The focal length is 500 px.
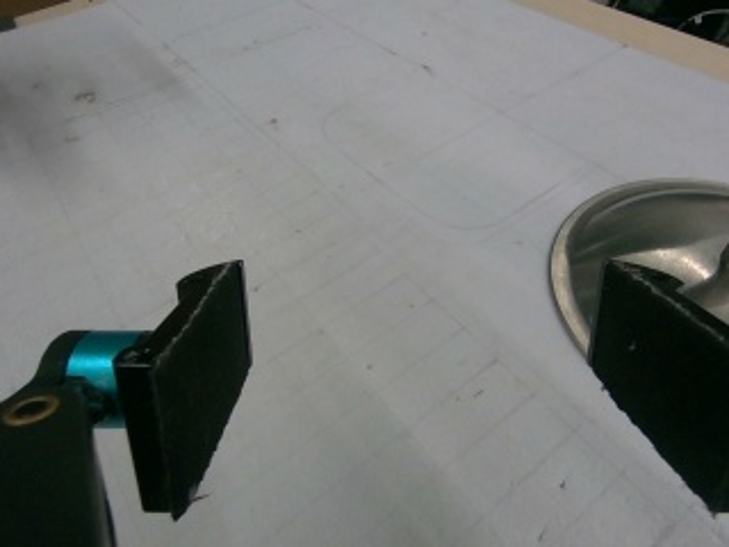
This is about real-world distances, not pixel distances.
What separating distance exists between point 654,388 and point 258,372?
15.6 centimetres

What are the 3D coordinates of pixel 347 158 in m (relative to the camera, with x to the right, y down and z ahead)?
(-0.010, -0.068, 0.294)

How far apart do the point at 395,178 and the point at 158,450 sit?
0.756 ft

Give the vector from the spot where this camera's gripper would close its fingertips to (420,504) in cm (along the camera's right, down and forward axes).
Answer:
(0.9, 7.2, 5.4)

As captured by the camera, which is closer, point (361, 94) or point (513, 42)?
point (361, 94)

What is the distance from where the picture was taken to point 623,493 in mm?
163

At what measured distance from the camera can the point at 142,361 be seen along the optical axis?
0.065m

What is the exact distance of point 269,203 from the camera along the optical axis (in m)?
0.274

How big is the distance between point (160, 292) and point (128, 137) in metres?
0.147

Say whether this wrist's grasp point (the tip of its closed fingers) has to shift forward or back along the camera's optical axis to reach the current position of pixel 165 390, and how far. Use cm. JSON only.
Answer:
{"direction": "back", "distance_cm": 4.5}

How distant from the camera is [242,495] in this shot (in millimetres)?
173

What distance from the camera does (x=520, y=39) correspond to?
0.372 m

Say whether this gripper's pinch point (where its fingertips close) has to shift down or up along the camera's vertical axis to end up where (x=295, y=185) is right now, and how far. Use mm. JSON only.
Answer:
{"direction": "up", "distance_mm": 56}

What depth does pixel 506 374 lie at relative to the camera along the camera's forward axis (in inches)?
7.68

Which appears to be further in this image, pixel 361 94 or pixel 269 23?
pixel 269 23

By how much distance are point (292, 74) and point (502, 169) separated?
0.597ft

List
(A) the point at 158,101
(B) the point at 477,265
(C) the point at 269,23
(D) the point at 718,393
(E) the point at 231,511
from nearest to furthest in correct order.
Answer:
(D) the point at 718,393
(E) the point at 231,511
(B) the point at 477,265
(A) the point at 158,101
(C) the point at 269,23

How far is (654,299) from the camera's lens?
0.082m

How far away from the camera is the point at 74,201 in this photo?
0.950 feet

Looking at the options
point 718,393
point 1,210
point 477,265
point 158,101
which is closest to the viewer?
point 718,393

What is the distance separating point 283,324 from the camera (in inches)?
8.67

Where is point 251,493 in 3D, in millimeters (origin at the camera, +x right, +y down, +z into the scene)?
(-40, 77, 174)

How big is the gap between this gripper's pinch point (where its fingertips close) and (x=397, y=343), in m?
0.099

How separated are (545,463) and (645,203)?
14.5 centimetres

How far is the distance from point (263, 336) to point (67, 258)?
124 millimetres

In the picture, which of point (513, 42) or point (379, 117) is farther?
point (513, 42)

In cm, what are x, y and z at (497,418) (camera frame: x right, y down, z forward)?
(5.0, 5.4, 18.4)
